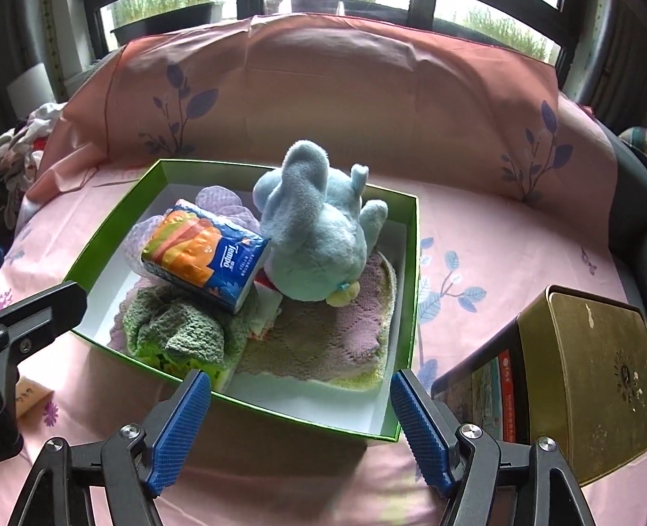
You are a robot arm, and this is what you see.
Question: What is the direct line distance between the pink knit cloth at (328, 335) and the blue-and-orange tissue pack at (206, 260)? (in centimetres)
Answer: 10.8 cm

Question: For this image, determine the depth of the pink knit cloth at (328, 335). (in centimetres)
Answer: 21.8 cm

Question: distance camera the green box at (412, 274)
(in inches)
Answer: 8.1 in

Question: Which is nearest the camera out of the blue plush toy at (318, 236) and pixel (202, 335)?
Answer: Pixel (202, 335)

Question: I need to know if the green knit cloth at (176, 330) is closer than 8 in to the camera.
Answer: Yes

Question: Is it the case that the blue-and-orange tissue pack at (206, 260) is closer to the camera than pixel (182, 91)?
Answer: Yes

